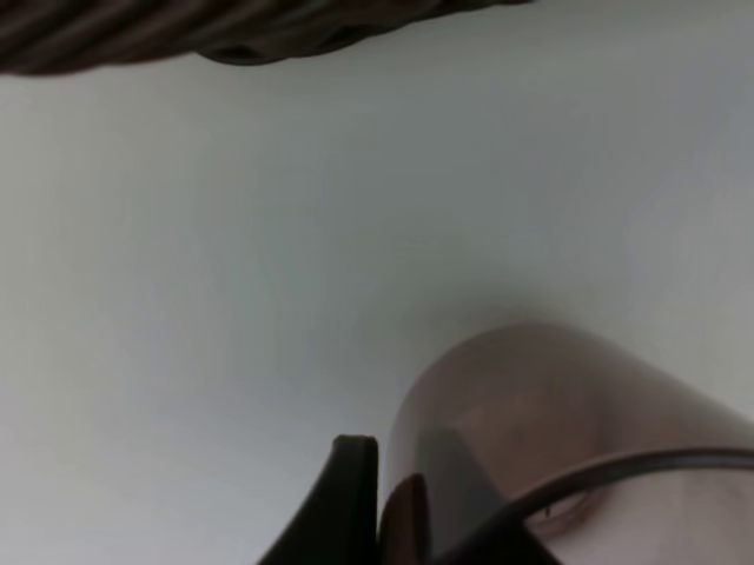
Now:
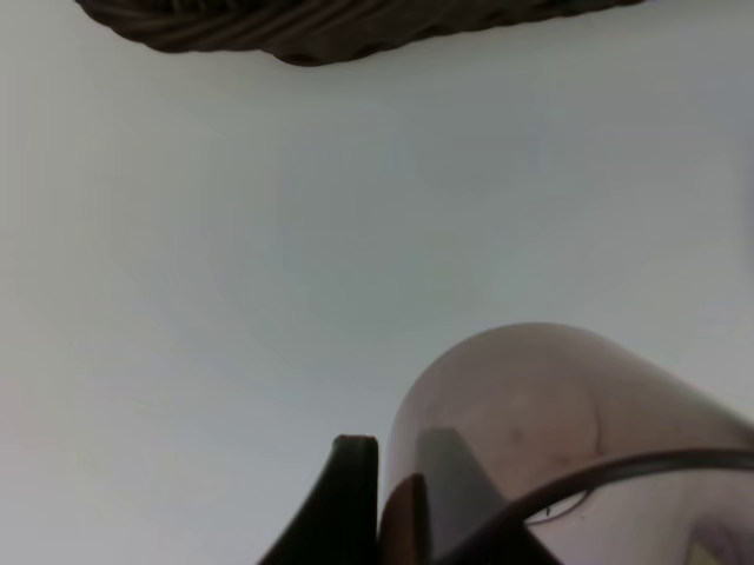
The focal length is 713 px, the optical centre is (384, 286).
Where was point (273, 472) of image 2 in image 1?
out of view
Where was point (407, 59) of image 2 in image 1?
[442, 45]
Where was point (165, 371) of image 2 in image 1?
[79, 514]
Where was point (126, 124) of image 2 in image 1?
[11, 145]
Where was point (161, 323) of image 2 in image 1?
[72, 444]
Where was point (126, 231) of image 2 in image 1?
[15, 308]
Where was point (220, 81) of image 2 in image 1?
[154, 79]
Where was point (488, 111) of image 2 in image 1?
[566, 126]
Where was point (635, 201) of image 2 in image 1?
out of view
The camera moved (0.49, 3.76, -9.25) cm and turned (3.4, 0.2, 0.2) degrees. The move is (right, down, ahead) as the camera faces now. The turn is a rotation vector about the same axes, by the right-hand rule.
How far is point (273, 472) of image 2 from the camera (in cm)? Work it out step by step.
Match in image 1: out of view, so can't triangulate
Depth by eye ≈ 27.5 cm
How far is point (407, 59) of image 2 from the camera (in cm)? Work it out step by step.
Match in image 1: (442, 45)
Lens distortion: small
Without the rotation = (442, 45) rotated by (-3.4, -0.2, -0.2) degrees = (438, 91)
Shift in y = 91 - 59 = 32 px
Pixels from centre = 91 - 286 = -195 px
Depth = (focal length * move down - pixels from centre * move ahead) / shift = (713 * 3.76 - (-195) * (-9.25)) / 32 = (2680.88 - 1803.75) / 32 = 877.13 / 32 = 27.4 cm
